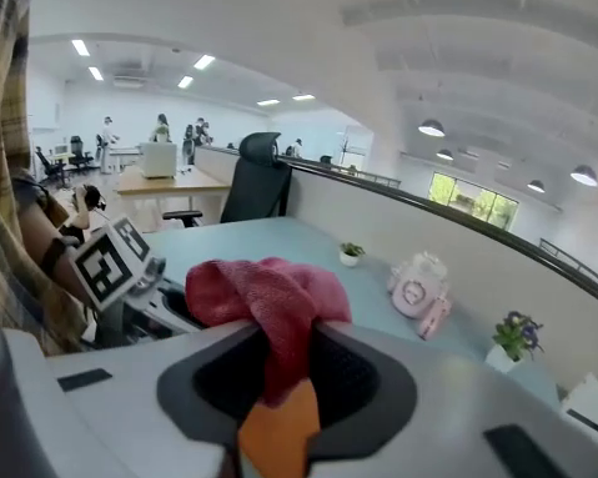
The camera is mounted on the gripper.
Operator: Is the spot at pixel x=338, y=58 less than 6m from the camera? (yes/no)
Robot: Yes
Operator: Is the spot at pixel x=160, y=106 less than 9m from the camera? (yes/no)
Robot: Yes
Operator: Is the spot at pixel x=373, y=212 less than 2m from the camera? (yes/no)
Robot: Yes
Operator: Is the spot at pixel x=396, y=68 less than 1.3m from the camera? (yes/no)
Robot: No
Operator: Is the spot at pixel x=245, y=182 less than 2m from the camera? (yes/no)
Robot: Yes
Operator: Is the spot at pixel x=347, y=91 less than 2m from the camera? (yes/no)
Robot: No
